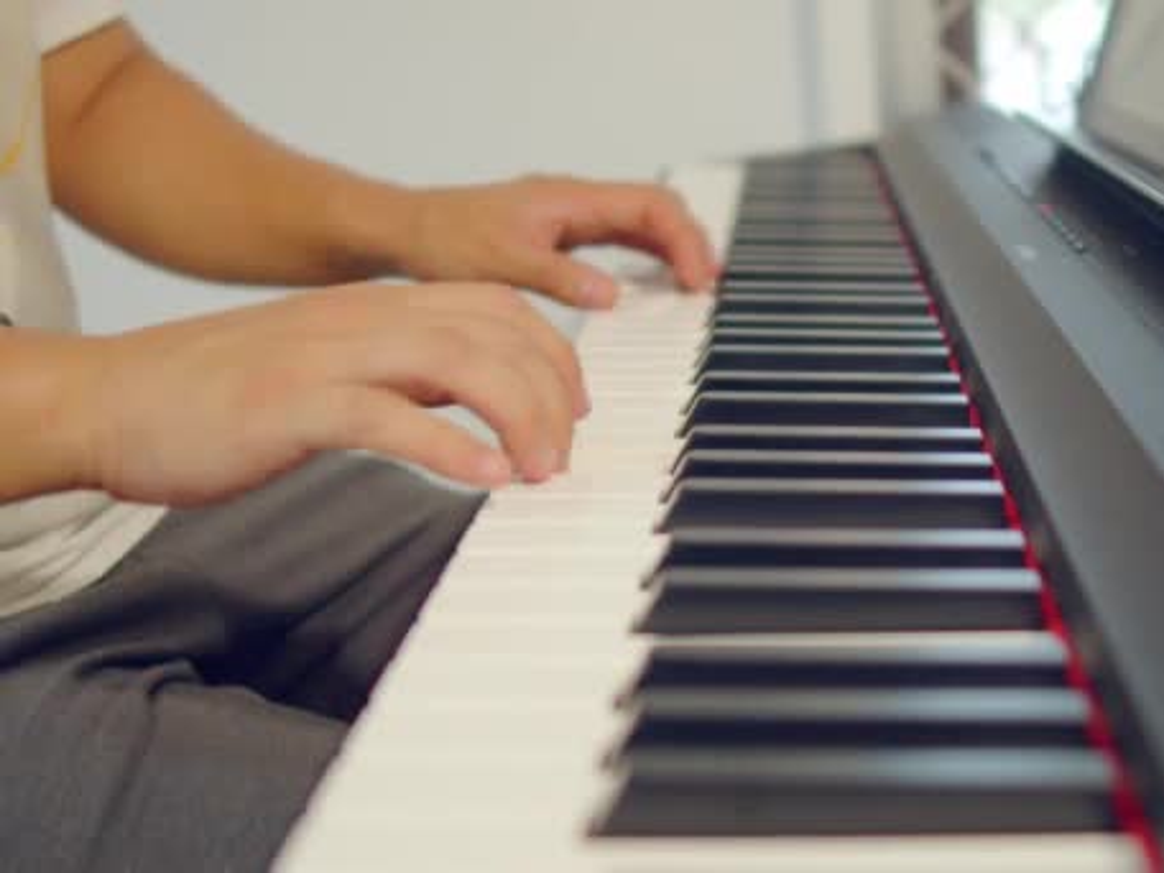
the black key at <856, 795> distance from point <483, 343>: 0.166 m
nearer item, point <483, 343> vs the black key at <856, 795>: The black key at <856, 795>
camera depth of point <991, 506>: 0.409 m
camera-to-point <264, 366> distance: 0.413 m
camera range to point <1052, 741>: 0.330 m
